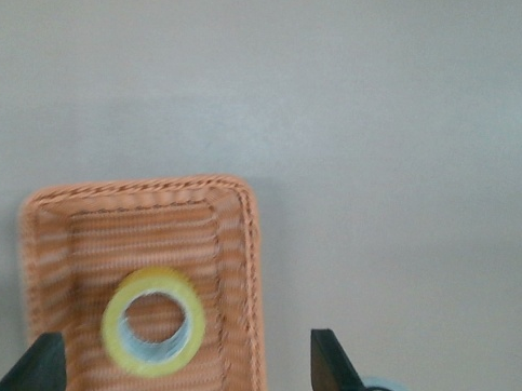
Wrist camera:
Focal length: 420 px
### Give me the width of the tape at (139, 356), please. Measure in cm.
Roughly 11.4 centimetres.

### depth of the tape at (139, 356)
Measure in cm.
Roughly 46.7 centimetres from the viewpoint.

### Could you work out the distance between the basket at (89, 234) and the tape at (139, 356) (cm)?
Around 14.9 centimetres.

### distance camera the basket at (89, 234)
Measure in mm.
It's roughly 481 millimetres from the lens.

